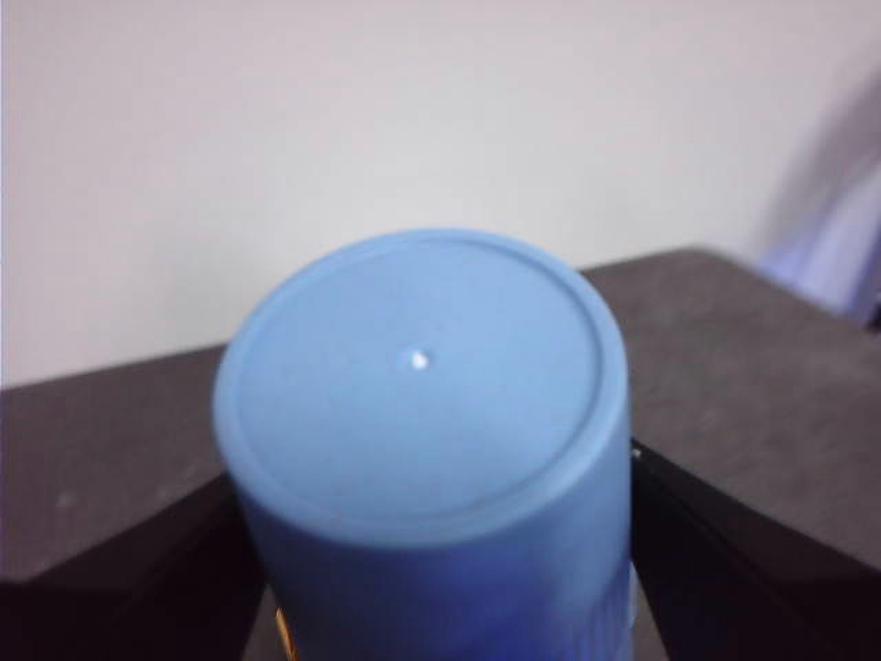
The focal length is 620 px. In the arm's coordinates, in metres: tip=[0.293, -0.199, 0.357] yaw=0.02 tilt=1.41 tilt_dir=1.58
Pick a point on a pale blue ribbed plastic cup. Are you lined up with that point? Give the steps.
Pale blue ribbed plastic cup: pixel (423, 413)
Going straight down, the gripper lands: below the image
Offset right in the image ~ -0.006 m
Offset up in the image ~ -0.036 m (measured parallel to the ground, though from here the point appears above the landing spot)
Image right, in the arm's axes = (cos(yaw), sin(yaw)) = (cos(0.02), sin(0.02)) = (1.000, 0.020)
Image up, in the arm's axes = (-sin(yaw), cos(yaw)) = (-0.020, 1.000)
Move = offset right * image right + offset up * image up = -0.006 * (1.000, 0.020) + (-0.036) * (-0.020, 1.000) = (-0.005, -0.036) m
Goal = tip + move = (0.293, -0.199) + (-0.005, -0.036) = (0.288, -0.235) m
Distance to move = sqrt((-0.005)**2 + (-0.036)**2) = 0.036 m
Lined up (within 0.02 m)? 0.036 >= 0.02, so no
